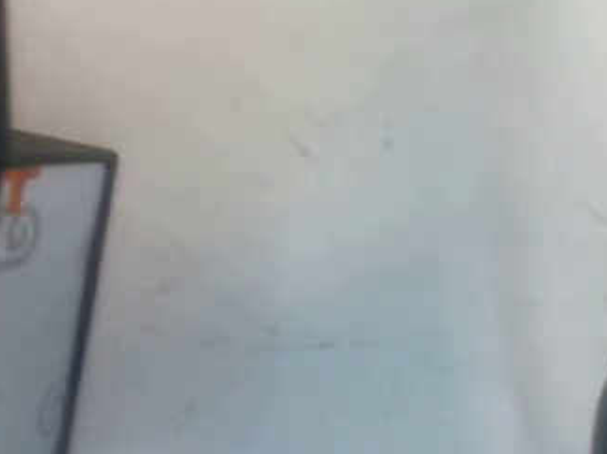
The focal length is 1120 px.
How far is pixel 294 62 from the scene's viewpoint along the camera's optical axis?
0.203 meters

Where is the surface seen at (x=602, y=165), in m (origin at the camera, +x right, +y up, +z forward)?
(0.050, 0.010, 0.187)

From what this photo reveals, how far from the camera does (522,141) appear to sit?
191 mm

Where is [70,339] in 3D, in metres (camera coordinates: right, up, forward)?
(-0.043, -0.021, 0.212)

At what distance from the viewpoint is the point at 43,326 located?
0.198 metres

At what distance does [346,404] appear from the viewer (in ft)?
0.672

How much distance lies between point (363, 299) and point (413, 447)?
0.090 feet

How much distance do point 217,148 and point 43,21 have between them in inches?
1.71

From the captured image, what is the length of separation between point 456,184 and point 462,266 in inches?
0.57

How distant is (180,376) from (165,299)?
0.048 ft

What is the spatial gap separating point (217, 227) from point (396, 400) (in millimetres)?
46

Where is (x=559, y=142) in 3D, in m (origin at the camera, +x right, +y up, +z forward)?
(0.044, 0.014, 0.189)

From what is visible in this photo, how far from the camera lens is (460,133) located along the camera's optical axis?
7.66 inches

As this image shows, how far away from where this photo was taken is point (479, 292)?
0.196 m

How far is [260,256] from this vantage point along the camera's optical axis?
8.19 inches

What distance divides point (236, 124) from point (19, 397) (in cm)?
6.1

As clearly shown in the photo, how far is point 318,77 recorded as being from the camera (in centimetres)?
20.2

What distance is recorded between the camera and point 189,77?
0.210 m
